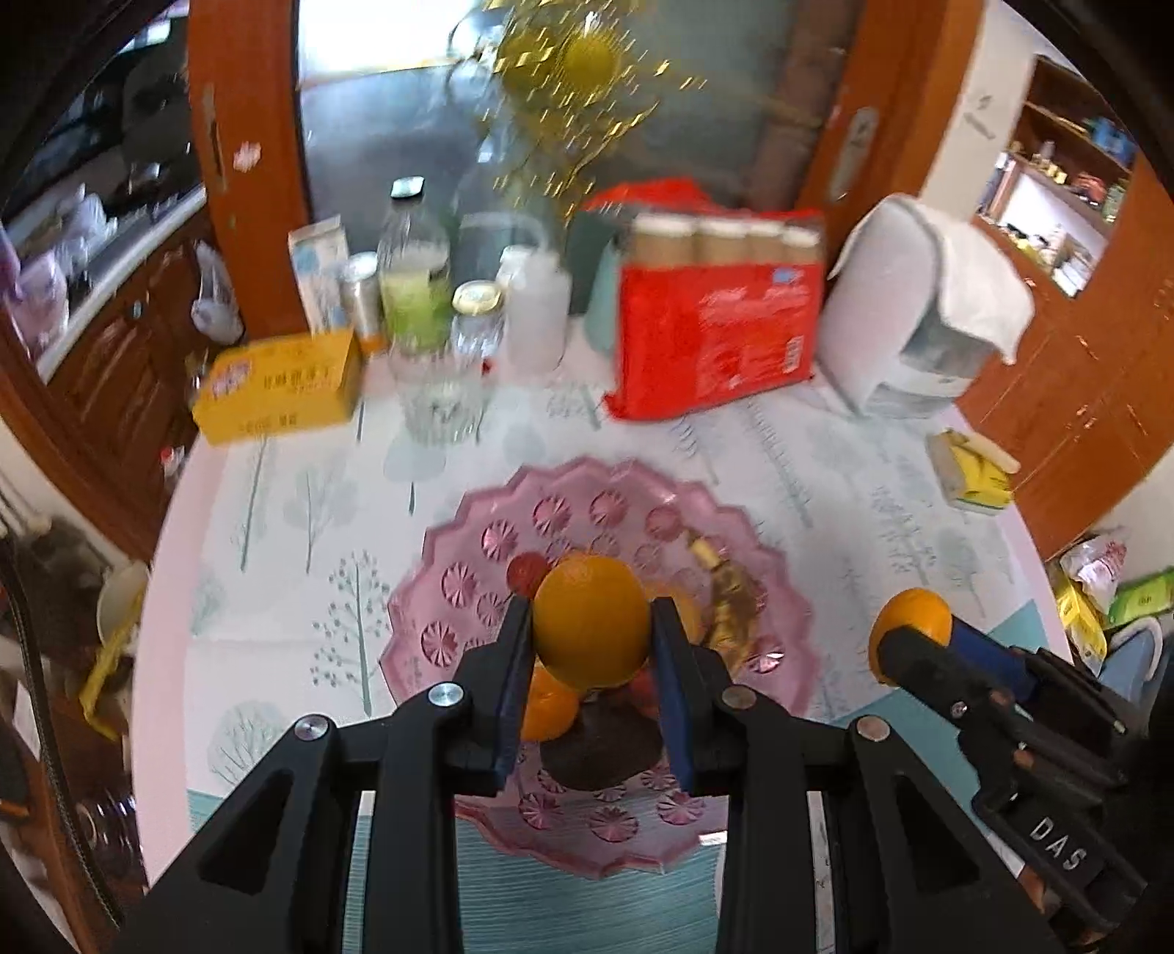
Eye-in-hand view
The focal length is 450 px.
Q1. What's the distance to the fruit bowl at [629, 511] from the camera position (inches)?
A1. 13.4 inches

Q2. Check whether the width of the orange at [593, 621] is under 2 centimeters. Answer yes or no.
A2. No

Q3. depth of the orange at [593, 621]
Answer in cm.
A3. 10.5 centimeters

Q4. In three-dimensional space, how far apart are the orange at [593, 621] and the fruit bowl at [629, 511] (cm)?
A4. 23.8 centimeters

